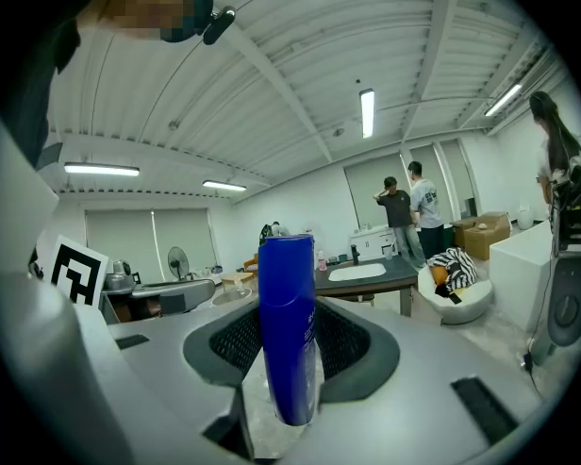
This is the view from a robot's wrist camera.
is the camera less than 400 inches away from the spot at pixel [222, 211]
Yes.
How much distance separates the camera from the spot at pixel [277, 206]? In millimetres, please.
4328
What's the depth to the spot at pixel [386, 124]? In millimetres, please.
2157
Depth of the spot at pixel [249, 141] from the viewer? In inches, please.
85.3
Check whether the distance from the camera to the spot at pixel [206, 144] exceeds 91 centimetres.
Yes.
